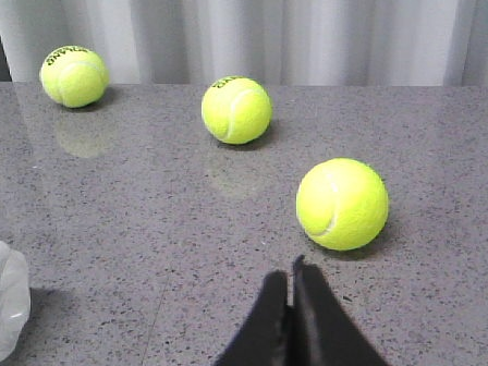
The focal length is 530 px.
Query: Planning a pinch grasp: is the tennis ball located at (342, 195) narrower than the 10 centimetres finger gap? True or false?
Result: true
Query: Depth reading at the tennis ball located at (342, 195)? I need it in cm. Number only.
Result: 36.4
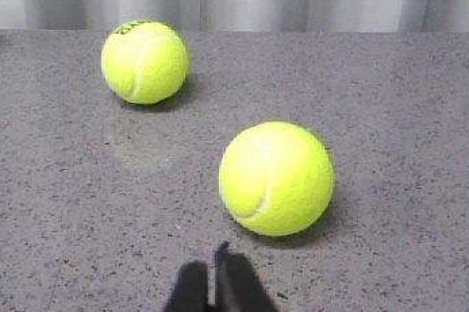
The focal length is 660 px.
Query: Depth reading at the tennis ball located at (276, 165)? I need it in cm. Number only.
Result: 36.4
